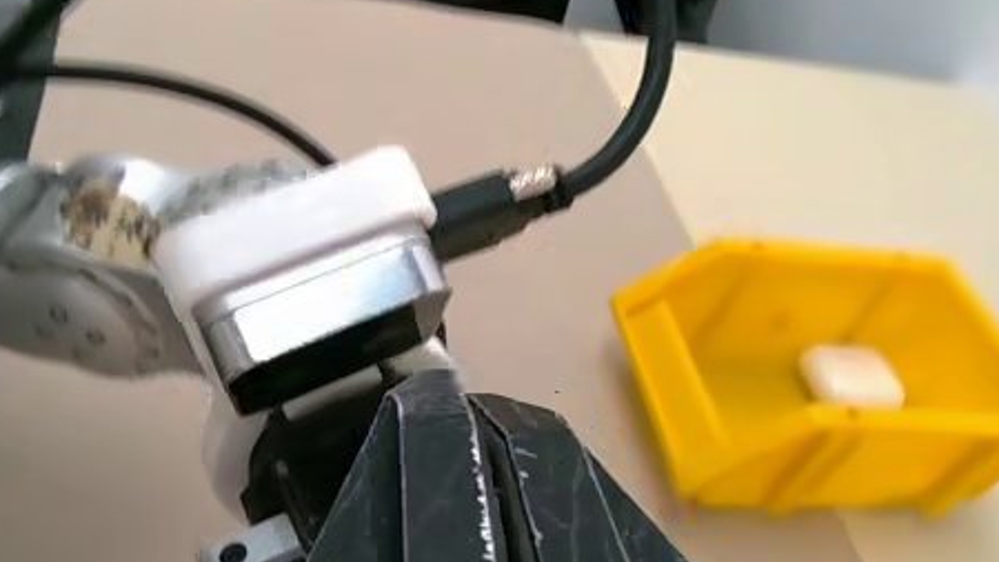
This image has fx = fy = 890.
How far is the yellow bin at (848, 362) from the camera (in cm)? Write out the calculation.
True size ≈ 12.3 cm
Opposite edges: (848, 249), (848, 505)
Apparent size = 505 − 249 = 256 px
Depth = focal length × true size ÷ apparent size = 890 × 12.3 ÷ 256 = 42.8 cm
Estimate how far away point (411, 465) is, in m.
0.071
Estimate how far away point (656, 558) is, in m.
0.066
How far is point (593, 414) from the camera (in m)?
0.413
